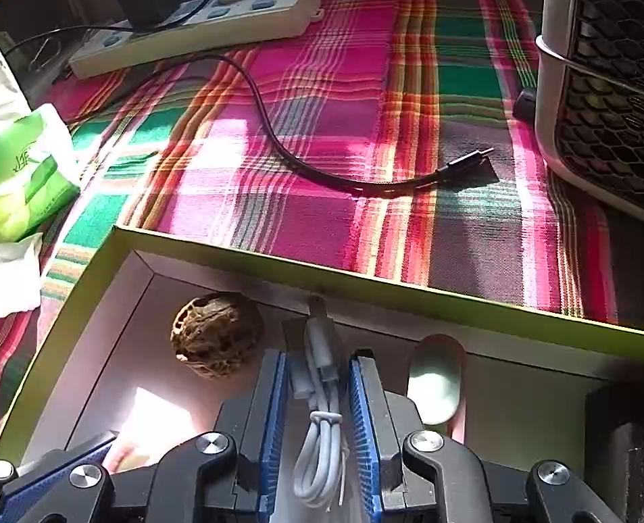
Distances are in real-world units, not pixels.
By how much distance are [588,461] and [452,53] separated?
0.777ft

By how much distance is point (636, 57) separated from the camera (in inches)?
3.64

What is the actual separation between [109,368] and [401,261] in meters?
0.125

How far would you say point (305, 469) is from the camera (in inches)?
4.49

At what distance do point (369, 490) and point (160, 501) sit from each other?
39 millimetres

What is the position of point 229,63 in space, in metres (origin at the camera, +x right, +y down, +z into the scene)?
(-0.066, -0.143, 0.272)

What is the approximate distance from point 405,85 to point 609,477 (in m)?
0.213

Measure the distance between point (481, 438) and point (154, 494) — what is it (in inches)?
3.75

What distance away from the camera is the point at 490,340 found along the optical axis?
11.7 cm

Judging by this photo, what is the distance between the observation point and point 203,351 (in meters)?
0.125

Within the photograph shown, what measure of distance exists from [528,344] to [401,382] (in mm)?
42

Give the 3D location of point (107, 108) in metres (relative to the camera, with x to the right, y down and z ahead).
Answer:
(-0.172, -0.123, 0.287)

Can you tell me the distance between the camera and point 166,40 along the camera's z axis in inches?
11.74

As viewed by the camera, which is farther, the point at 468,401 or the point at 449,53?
the point at 449,53

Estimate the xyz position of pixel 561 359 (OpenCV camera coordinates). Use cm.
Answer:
(7.4, 3.0, 11.1)

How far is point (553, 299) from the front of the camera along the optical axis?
134mm

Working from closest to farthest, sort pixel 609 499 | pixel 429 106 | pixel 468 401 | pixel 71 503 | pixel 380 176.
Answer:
pixel 71 503, pixel 609 499, pixel 468 401, pixel 380 176, pixel 429 106

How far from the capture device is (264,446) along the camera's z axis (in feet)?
0.259

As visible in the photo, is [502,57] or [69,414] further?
[502,57]

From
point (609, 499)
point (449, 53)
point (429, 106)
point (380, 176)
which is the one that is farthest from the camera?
point (449, 53)

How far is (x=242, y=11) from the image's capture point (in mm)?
275

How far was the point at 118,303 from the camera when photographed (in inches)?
6.18
